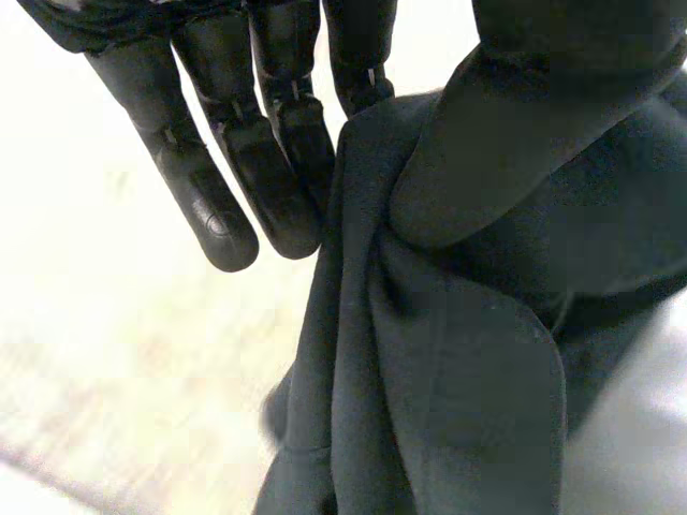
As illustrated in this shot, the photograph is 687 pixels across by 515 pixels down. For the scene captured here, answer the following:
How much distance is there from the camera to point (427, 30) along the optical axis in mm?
585

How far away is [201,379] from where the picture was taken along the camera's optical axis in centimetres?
48.5

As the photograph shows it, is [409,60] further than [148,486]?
Yes

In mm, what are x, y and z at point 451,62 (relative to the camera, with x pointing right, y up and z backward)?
(150, 279, -589)

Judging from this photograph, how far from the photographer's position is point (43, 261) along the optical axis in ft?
1.515

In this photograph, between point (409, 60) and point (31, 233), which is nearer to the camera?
point (31, 233)

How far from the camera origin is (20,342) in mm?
451

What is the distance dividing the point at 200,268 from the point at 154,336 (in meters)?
0.092

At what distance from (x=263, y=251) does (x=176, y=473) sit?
0.271 metres

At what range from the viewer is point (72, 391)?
45.7 centimetres

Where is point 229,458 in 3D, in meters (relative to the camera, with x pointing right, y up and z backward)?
(-0.133, -0.229, -0.484)

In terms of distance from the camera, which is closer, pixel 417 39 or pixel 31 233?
pixel 31 233

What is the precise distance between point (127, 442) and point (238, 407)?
0.125 meters

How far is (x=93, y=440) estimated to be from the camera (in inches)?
18.01

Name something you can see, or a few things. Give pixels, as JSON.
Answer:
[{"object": "dark cloth", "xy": [450, 387]}]

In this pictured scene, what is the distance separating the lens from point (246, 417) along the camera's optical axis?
0.492 meters

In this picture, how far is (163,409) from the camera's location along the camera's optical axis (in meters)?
0.474

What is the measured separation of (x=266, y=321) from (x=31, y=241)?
27.3cm
